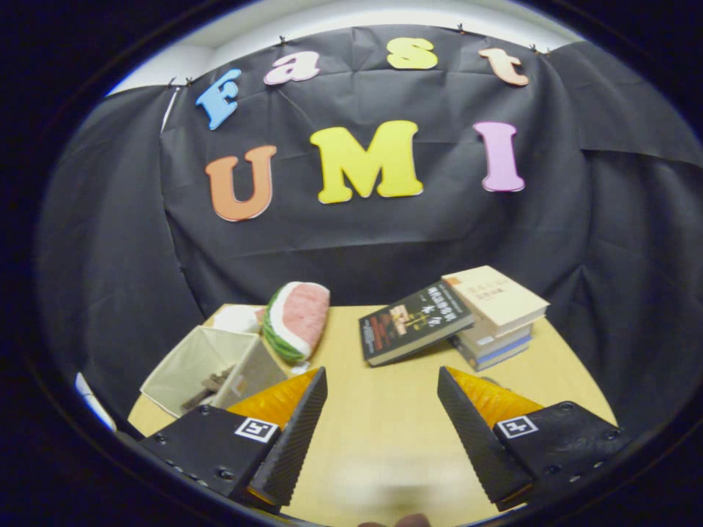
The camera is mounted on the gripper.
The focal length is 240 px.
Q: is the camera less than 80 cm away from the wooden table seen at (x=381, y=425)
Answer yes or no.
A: Yes.
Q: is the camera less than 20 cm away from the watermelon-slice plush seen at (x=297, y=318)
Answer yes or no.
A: No.
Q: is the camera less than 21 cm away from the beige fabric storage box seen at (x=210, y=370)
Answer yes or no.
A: No.
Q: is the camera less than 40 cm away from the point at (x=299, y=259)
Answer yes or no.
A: No.
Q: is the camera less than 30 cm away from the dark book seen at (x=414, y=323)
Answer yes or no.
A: No.
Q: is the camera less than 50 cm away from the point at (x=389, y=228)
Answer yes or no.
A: No.
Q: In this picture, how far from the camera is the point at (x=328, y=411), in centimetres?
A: 38.2 cm.
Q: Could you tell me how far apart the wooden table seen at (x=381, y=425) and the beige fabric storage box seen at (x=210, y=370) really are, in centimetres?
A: 43.8 cm.
